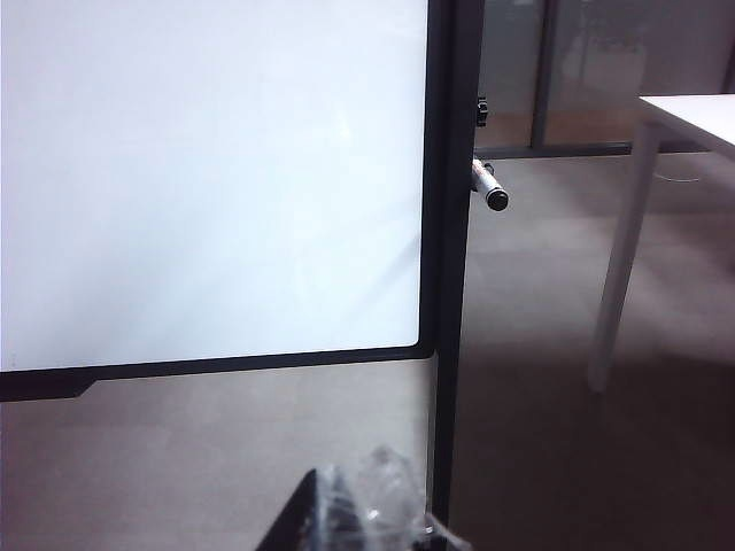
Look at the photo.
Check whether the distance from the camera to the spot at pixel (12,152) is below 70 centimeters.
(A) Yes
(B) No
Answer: (A)
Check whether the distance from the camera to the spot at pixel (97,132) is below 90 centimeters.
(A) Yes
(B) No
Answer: (A)
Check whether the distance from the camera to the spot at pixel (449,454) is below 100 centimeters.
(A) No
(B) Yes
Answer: (B)
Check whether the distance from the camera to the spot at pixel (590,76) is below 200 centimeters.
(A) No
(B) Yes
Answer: (A)
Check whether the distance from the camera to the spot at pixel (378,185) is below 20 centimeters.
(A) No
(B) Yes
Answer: (A)
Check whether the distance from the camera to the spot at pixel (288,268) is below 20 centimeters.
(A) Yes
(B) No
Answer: (B)
